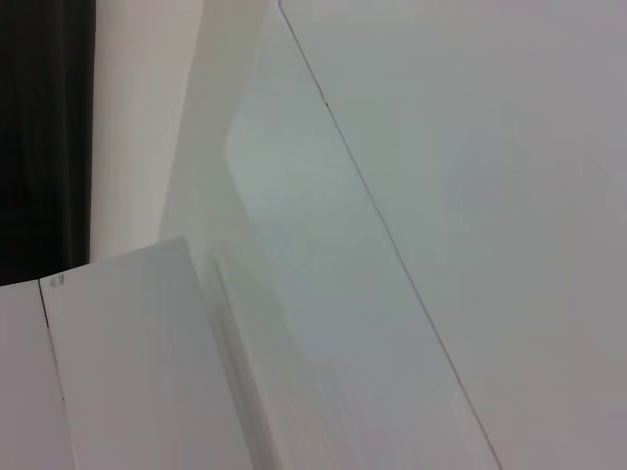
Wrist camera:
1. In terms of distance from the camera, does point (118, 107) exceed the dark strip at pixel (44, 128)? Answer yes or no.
No.
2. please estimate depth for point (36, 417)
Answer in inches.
51.1 inches.
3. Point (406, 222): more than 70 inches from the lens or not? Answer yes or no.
No.
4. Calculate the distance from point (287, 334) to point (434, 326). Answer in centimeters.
42.1 centimeters.
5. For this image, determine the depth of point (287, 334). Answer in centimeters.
104.2 centimeters.
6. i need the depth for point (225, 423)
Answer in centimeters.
131.8 centimeters.
